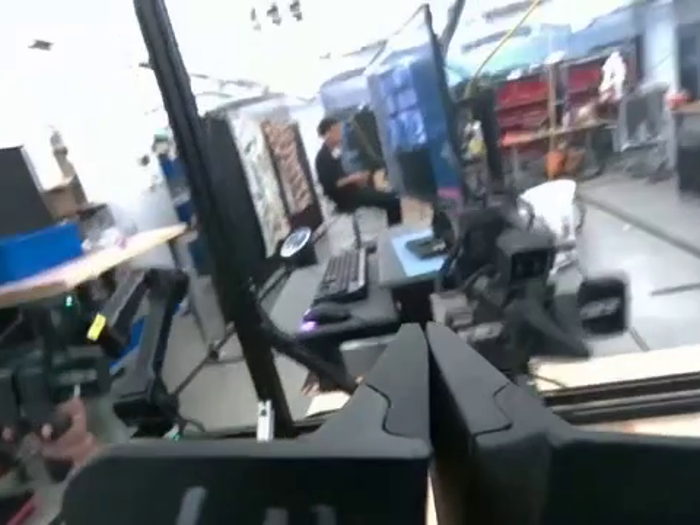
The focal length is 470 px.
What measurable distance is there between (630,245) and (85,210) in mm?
4234

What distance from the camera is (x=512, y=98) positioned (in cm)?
446.9

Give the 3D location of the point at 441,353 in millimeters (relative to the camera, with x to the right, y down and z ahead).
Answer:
(17, 17, 87)

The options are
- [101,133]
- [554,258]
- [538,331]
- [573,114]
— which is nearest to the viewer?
[538,331]

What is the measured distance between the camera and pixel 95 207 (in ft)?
12.24

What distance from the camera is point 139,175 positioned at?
4021 millimetres

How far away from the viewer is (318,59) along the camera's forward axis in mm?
3746

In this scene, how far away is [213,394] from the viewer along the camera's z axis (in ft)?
9.71

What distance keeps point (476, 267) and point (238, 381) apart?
108.31 inches

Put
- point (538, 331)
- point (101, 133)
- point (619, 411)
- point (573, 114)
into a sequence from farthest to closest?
point (573, 114)
point (101, 133)
point (619, 411)
point (538, 331)

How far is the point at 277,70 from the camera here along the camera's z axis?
375.2cm

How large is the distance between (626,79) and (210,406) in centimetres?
466.3

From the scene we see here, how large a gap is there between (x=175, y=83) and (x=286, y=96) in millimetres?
3352

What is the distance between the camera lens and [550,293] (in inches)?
18.42

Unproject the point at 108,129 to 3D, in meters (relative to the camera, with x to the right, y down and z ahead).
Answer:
(-1.958, -1.085, 3.872)

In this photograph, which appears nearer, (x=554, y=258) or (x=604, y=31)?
(x=554, y=258)

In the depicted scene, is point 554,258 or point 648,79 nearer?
point 554,258

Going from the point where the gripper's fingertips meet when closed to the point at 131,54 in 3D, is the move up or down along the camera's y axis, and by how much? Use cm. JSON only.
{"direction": "up", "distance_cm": 180.5}

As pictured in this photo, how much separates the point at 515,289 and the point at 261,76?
3.71 metres

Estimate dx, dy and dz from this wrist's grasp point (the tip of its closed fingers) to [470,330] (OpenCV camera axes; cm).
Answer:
(11.3, 5.3, 38.3)

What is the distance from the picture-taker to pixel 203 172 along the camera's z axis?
0.68 metres

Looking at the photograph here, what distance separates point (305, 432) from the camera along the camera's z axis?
2.607 feet

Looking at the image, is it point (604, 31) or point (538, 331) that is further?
point (604, 31)

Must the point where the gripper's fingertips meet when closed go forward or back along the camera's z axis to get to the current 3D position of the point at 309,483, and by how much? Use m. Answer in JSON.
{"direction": "back", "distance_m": 0.076}

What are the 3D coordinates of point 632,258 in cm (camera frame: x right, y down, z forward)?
(206.4, -2.7, 331.7)

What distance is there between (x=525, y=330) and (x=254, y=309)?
0.43 meters

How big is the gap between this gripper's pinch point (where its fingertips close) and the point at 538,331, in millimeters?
367
